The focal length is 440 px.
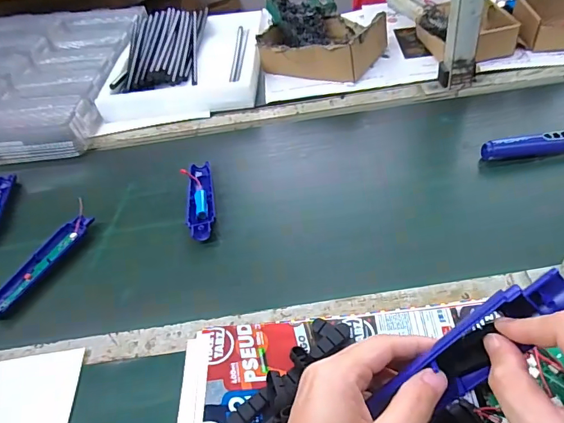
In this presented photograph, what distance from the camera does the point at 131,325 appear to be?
626mm

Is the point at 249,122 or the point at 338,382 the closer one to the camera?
the point at 338,382

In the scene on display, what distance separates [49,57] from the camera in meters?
1.08

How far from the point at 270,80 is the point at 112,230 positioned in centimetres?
43.0

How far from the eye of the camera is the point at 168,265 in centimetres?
63.2

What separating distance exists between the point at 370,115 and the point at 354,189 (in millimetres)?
136

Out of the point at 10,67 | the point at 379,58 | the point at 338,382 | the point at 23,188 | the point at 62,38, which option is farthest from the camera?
the point at 62,38

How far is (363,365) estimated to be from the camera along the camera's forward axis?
0.24 meters

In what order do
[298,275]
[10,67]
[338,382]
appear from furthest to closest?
[10,67], [298,275], [338,382]

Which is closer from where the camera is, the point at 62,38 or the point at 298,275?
the point at 298,275

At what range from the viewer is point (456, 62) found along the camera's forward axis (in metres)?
0.75

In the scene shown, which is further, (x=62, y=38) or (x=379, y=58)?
(x=62, y=38)

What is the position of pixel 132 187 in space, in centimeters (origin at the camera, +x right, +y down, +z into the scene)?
(-23.8, -3.7, 73.0)

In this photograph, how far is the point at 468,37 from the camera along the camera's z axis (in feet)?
2.37

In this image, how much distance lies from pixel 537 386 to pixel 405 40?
881 millimetres

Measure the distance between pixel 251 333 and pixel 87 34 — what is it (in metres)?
1.00

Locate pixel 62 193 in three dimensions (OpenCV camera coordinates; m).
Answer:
(-0.352, -0.027, 0.739)

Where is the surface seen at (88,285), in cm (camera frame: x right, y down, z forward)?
(-26.1, 10.2, 61.0)

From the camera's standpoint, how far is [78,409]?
0.44m

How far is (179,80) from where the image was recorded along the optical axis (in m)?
0.89

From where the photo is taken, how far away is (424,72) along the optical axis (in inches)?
32.36

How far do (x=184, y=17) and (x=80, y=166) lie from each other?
482mm

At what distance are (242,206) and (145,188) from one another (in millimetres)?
171
